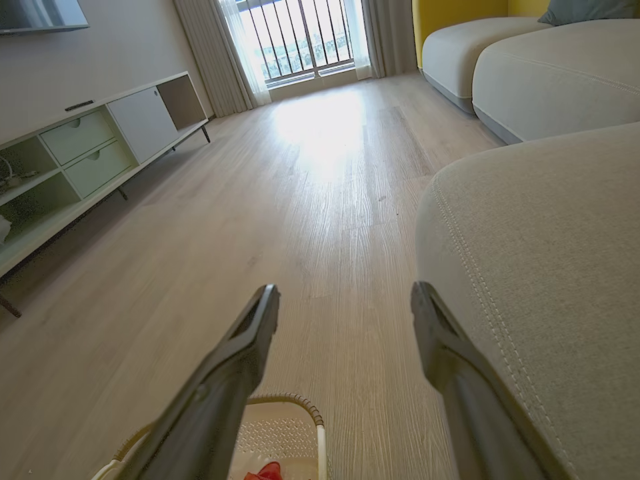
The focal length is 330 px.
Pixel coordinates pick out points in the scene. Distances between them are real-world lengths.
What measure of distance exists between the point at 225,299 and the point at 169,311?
16.3 centimetres

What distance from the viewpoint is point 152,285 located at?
1073 millimetres

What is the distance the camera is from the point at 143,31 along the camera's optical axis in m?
2.427

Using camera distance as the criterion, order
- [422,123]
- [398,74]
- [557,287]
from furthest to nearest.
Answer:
[398,74] → [422,123] → [557,287]

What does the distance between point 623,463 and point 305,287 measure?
73.2 centimetres

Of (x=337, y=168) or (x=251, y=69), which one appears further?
(x=251, y=69)

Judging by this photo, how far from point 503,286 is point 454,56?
5.361ft

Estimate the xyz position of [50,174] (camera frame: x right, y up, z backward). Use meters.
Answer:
(-1.012, 0.247, -1.285)

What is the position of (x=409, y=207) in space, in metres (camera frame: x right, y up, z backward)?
(0.283, 0.103, -1.036)

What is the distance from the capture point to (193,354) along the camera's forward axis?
2.512ft

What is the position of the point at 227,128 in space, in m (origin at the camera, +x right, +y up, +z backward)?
(-0.759, 0.915, -2.773)

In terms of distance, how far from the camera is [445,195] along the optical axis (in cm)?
40.5

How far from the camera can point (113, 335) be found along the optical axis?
0.915 meters

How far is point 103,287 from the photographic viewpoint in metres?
1.148

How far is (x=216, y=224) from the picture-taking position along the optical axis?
1314 millimetres

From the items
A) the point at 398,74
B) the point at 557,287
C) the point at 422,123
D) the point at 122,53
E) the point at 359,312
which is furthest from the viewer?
the point at 398,74

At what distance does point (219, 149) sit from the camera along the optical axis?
227.1cm

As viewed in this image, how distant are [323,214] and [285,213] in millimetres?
158

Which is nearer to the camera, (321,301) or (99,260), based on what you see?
(321,301)

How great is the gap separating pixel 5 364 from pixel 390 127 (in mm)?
1766

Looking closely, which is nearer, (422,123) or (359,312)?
(359,312)

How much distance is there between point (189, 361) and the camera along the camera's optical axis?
0.752 metres

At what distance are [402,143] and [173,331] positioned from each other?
1.192 meters
